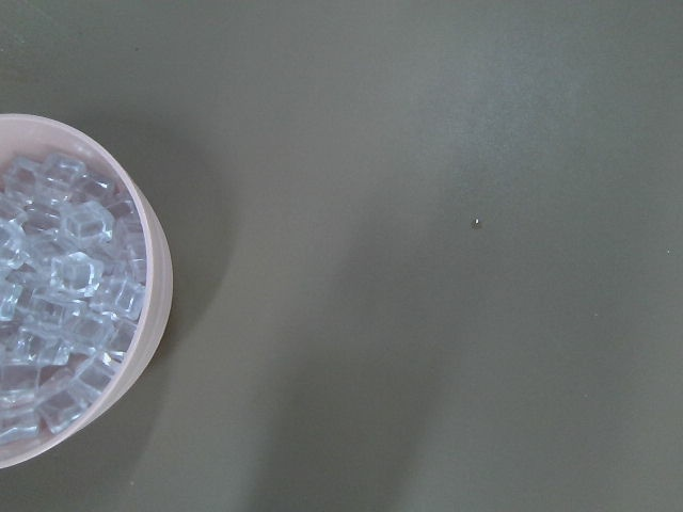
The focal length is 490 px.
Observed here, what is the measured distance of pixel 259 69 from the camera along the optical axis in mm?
387

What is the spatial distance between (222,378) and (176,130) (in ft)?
0.634

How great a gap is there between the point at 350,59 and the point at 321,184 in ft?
0.333

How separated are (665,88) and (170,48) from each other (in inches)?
14.76

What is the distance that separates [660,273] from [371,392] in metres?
0.207

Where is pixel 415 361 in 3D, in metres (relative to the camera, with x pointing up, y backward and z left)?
(-0.073, -0.335, -0.049)

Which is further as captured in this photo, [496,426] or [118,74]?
[118,74]

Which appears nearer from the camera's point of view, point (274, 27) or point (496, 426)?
point (496, 426)

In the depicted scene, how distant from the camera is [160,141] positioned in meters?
0.386

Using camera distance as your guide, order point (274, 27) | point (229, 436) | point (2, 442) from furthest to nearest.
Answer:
point (274, 27) → point (229, 436) → point (2, 442)

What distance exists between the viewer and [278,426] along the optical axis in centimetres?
33.8

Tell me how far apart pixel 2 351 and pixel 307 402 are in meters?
0.193

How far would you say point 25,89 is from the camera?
0.408 metres

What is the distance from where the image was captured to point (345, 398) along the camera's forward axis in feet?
1.104

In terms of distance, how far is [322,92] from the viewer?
14.86 inches

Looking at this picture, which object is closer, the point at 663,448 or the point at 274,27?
the point at 663,448

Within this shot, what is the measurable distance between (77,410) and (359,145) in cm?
25.3

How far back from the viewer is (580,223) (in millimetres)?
339

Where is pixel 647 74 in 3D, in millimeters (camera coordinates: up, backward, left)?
(129, -351, -218)

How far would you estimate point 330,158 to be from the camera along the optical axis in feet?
1.206

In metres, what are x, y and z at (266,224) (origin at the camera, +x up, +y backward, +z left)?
(0.022, -0.364, 0.057)

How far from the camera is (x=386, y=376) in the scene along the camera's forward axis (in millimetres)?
336

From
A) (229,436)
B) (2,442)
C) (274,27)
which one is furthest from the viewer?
(274,27)
